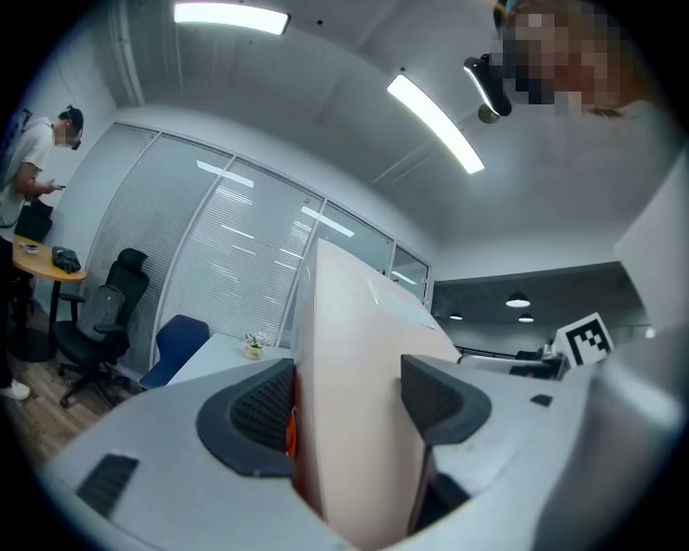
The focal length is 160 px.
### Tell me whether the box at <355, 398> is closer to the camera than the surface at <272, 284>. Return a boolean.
true

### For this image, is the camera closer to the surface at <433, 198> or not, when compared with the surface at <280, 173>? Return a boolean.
false

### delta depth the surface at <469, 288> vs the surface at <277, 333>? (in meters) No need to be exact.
3.2 metres

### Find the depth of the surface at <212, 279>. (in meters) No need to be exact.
1.1 metres

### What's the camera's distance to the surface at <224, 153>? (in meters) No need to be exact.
1.2 metres

